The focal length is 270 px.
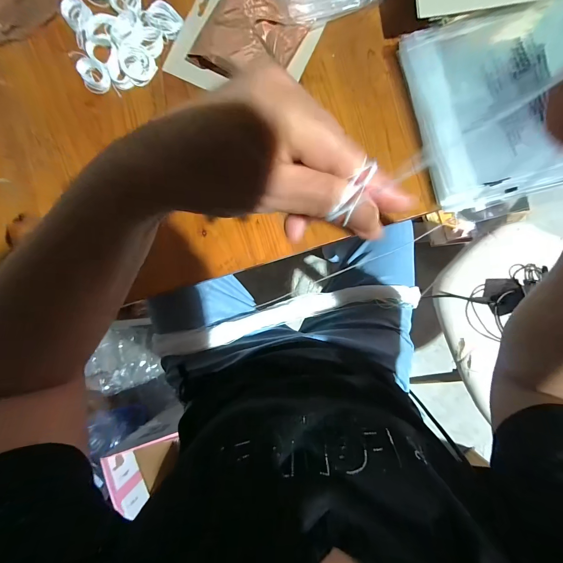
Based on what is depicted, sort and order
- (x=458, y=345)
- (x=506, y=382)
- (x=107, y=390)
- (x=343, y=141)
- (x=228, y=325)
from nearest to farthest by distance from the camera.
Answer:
(x=343, y=141) → (x=506, y=382) → (x=228, y=325) → (x=458, y=345) → (x=107, y=390)

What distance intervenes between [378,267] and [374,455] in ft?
1.13

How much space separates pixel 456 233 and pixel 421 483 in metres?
0.84

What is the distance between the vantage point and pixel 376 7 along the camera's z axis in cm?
33.3

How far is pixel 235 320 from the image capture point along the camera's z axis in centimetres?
46.0

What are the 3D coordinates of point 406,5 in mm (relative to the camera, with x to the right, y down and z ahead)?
(150, -331, 325)

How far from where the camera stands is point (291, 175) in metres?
0.12

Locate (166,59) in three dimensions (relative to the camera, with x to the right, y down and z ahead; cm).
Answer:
(-14.3, -27.5, 33.6)

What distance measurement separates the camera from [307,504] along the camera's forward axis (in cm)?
20.5

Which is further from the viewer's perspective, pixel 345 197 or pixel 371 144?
pixel 371 144

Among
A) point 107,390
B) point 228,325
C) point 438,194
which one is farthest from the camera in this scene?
point 107,390

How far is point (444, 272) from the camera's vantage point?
60.1cm

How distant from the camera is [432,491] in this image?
0.653ft

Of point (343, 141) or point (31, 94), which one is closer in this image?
point (343, 141)

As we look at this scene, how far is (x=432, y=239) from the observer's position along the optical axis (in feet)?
2.84

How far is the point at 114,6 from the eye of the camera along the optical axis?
0.33 m

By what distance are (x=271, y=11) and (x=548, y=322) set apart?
17.19 inches

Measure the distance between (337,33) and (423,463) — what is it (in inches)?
18.62

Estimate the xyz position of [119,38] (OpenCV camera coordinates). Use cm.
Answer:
(-19.5, -29.2, 32.6)

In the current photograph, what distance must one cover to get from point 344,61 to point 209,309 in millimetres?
386

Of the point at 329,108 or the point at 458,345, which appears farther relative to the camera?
the point at 458,345

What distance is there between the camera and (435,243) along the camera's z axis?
2.838 ft

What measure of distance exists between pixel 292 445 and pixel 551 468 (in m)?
0.20
